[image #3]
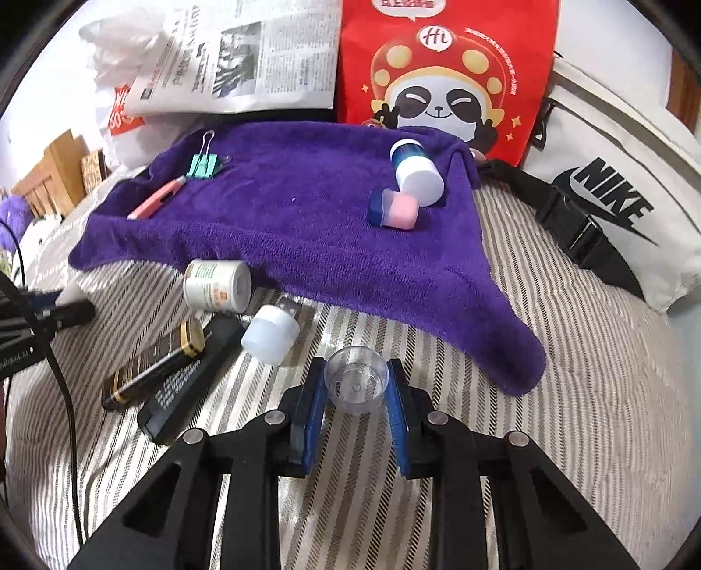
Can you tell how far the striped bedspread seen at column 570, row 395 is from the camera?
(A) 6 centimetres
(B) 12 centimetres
(B) 12 centimetres

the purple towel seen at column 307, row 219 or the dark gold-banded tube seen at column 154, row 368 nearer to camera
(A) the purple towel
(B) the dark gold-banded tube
(B) the dark gold-banded tube

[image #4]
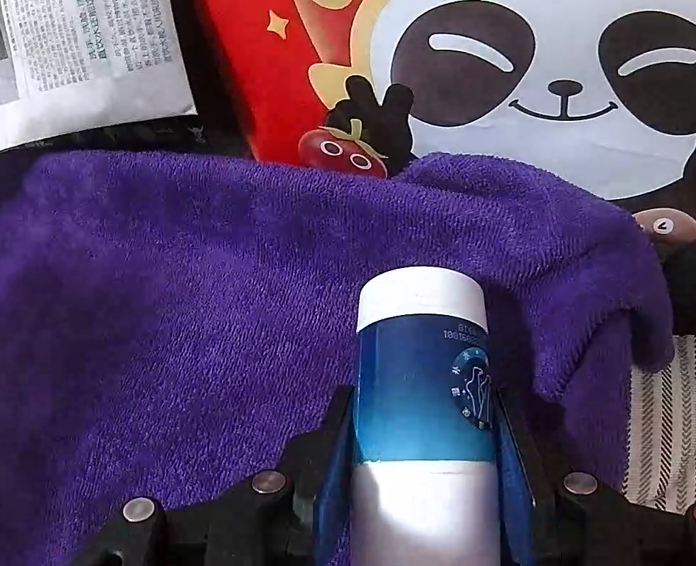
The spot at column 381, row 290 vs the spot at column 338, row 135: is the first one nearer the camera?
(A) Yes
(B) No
(A) Yes

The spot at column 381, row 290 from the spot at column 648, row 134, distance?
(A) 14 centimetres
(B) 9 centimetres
(B) 9 centimetres

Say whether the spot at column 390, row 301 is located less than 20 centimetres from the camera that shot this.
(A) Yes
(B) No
(A) Yes

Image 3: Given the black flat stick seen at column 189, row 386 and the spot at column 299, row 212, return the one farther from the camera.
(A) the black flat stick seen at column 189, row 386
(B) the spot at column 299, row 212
(B) the spot at column 299, row 212

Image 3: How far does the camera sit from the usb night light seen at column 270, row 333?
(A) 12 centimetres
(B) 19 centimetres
(A) 12 centimetres

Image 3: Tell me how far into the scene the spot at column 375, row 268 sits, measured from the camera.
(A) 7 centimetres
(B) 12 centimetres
(B) 12 centimetres

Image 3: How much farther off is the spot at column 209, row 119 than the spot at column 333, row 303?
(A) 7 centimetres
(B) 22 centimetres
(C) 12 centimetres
(C) 12 centimetres

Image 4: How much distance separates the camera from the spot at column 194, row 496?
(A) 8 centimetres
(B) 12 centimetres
(B) 12 centimetres

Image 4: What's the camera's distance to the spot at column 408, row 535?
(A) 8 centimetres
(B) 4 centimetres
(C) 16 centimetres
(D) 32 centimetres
(A) 8 centimetres

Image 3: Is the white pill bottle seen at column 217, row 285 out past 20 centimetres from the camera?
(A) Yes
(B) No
(B) No

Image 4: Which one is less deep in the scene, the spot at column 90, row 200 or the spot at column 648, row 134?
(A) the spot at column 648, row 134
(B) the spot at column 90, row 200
(A) the spot at column 648, row 134

